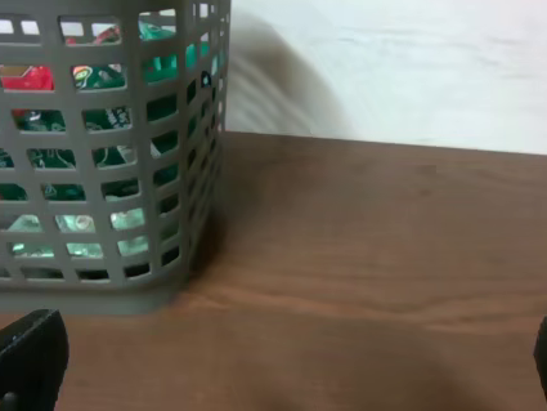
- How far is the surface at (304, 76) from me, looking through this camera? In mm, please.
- about 582 millimetres
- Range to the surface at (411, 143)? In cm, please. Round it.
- about 61 centimetres
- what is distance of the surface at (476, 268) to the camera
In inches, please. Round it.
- about 15 inches
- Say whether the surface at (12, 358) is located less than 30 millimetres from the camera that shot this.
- no
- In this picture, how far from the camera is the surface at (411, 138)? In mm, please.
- about 603 millimetres
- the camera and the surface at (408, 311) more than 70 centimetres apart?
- no
